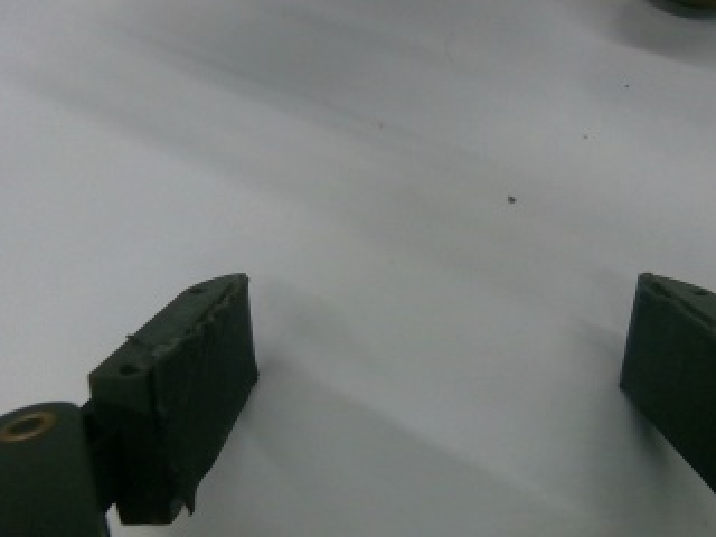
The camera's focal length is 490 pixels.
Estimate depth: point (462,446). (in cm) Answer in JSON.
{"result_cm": 9.7}
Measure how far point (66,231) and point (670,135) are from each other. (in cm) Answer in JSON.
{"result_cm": 16.3}
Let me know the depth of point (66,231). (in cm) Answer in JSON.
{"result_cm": 12.7}
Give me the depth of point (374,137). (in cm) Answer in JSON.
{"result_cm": 13.5}
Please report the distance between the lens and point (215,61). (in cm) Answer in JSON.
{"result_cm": 15.4}
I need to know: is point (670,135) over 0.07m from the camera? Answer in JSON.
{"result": true}
